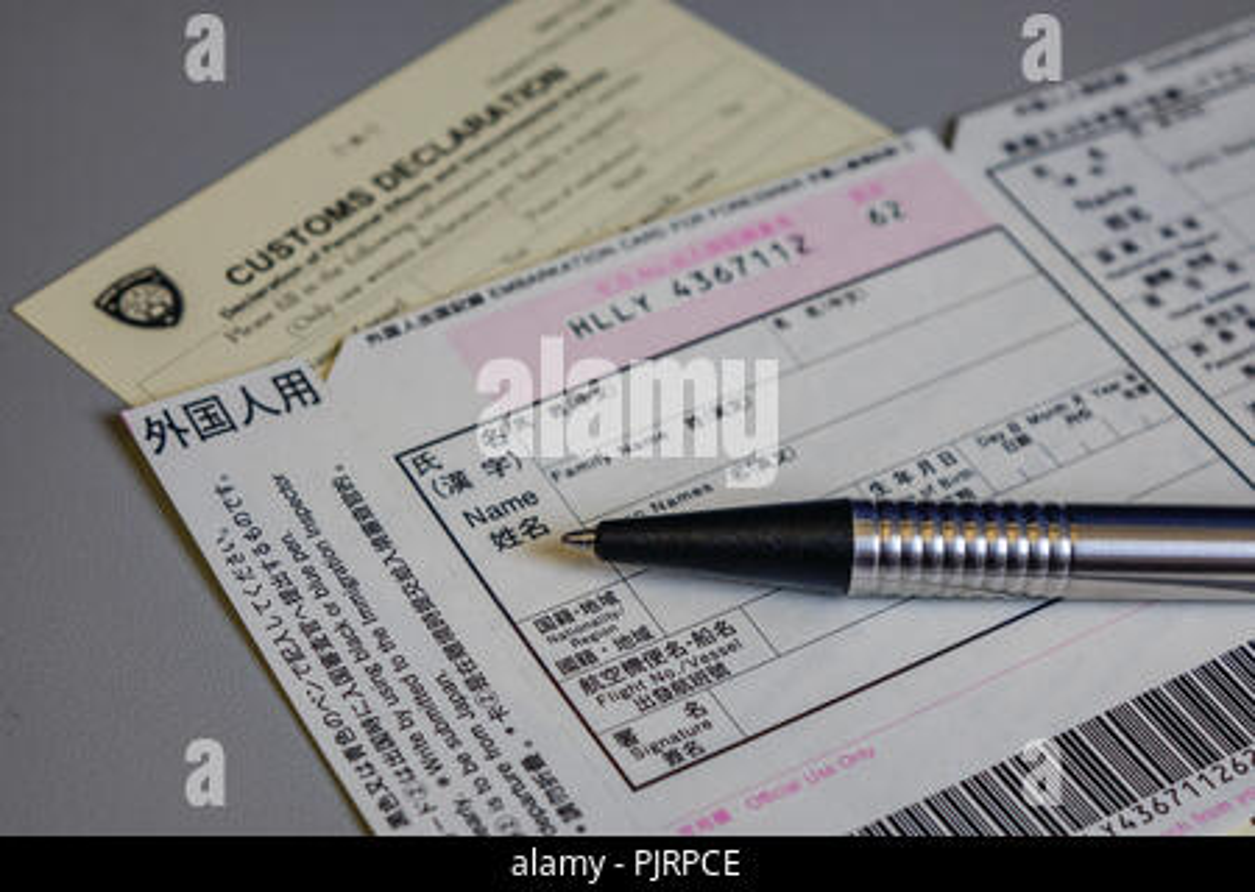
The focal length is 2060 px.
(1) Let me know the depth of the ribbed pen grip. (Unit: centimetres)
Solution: 18.9 centimeters.
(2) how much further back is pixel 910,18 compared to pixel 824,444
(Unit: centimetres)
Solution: 4.4 centimeters.
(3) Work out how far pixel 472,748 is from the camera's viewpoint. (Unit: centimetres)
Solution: 18.2 centimeters.
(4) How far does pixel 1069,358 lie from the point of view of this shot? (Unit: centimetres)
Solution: 21.2 centimeters.
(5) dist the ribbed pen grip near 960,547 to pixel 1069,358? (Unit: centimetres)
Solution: 3.3 centimeters.
